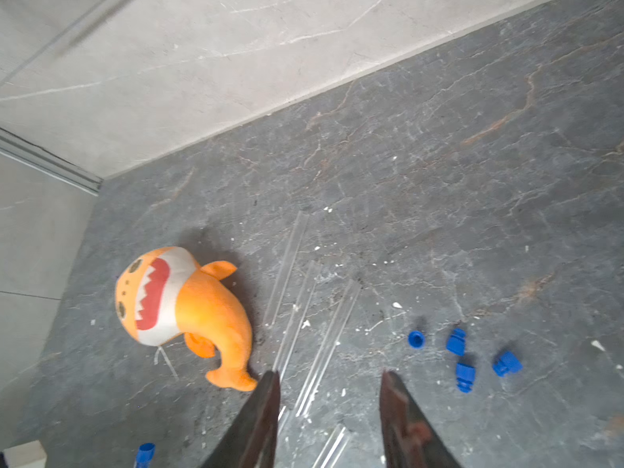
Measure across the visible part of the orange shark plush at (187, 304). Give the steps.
True size ≈ 18.4 cm
Endpoints: (126, 269), (251, 340)
Apparent size = √((251 − 126)² + (340 − 269)²) = 144 px
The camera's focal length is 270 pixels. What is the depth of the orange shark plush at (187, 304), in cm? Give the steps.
Depth = focal length × true size / apparent size = 270 × 18.4 / 144 = 34.5 cm
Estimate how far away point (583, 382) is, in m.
0.210
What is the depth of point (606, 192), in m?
0.244
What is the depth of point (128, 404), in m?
0.391
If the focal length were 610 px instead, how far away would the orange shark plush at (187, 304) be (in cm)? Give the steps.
Depth = focal length × true size / apparent size = 610 × 18.4 / 144 = 77.9 cm
